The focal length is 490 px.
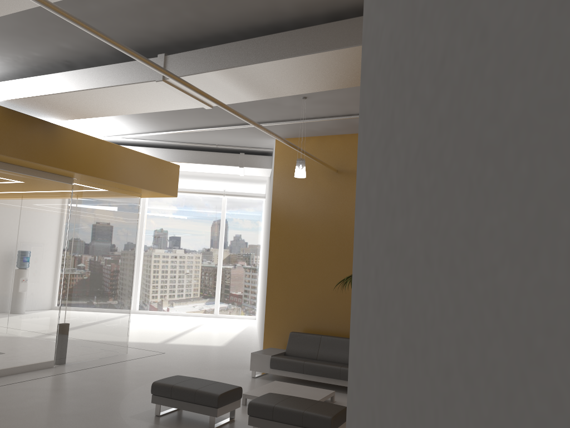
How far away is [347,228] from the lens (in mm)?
9158

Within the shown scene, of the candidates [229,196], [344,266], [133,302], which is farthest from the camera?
[133,302]

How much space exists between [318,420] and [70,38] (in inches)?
205

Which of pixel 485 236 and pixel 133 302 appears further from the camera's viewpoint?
pixel 133 302

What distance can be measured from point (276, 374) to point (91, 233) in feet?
14.0

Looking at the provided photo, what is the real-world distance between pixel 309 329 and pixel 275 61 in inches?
220

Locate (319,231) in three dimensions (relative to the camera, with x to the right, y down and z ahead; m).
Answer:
(0.65, 0.33, 9.39)

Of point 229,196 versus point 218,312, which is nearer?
point 229,196

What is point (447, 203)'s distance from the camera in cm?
94

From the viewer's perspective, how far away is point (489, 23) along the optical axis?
82 centimetres

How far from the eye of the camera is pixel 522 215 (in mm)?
680

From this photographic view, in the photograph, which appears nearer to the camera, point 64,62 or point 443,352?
point 443,352

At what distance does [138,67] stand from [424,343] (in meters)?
5.71

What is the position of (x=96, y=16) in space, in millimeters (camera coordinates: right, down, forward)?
(-2050, -2134, 5354)

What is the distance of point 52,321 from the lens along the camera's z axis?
27.7 feet

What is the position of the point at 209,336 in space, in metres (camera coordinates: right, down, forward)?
(-2.00, 3.22, 13.01)

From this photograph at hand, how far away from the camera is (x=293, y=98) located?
757 centimetres

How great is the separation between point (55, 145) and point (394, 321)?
25.8 feet

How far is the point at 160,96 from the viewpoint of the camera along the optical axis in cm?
635

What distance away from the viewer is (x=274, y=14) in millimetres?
5089

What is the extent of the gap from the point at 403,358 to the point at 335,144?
8.51 m

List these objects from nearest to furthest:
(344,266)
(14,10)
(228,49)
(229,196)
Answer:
(14,10), (228,49), (344,266), (229,196)
